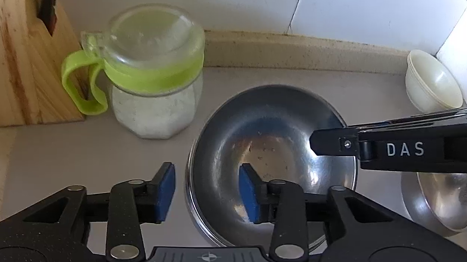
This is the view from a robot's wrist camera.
1. Measured from the camera's view, what's the offset of the green lid at 150,47 from the steel bowl at 264,128 in left/right, up/down and forward/back? Measure in centimeters. A rough figure will do.
left by 7 centimeters, then up by 5 centimeters, then forward by 3 centimeters
2. Quick one: the green lid at 150,47 wider than 4.4 centimeters?
yes
